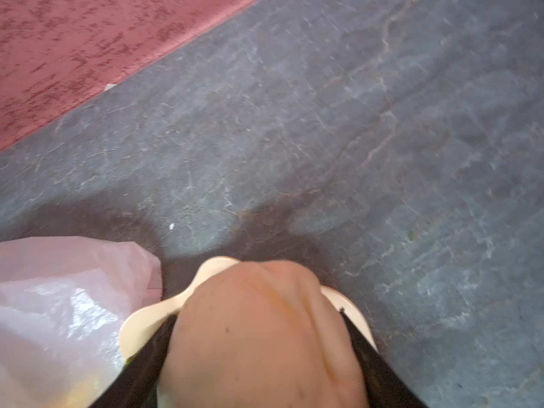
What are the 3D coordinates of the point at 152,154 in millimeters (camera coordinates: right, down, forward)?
(-174, -67, 318)

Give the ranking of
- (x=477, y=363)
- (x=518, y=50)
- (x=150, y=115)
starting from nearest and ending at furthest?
(x=477, y=363)
(x=518, y=50)
(x=150, y=115)

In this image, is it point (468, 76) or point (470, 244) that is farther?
point (468, 76)

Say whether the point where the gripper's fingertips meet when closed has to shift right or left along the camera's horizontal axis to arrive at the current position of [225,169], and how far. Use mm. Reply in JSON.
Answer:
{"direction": "left", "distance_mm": 49}

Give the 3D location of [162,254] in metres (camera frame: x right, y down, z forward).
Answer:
(-0.136, 0.058, 0.273)

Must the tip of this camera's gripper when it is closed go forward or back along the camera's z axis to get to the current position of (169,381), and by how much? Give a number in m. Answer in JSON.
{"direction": "back", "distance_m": 0.028}

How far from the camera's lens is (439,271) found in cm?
20.4

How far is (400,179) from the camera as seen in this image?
0.230 metres

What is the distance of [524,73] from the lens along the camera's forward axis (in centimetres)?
22.7

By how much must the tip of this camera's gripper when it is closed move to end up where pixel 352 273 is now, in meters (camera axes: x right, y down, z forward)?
(0.082, 0.011, 0.124)

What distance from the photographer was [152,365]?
68 millimetres

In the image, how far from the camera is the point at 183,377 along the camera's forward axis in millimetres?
66

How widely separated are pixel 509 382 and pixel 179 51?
505 millimetres

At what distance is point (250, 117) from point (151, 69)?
221 millimetres

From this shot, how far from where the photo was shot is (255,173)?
0.269 m

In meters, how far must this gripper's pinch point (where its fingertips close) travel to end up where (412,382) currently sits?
0.171

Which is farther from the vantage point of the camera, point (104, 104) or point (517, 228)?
point (104, 104)

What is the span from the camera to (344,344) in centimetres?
7.8

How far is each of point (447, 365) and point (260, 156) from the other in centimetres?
23.8

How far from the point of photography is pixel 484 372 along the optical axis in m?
0.183

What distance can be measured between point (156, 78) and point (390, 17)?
13.26 inches

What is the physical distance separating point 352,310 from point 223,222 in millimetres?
160

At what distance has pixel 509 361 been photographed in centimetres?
18.2

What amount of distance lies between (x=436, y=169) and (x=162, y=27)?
0.430 metres

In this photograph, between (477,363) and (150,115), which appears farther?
(150,115)

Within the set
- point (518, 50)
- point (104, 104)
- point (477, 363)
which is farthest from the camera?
point (104, 104)

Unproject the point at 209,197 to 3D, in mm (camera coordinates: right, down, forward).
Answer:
(-78, -8, 277)
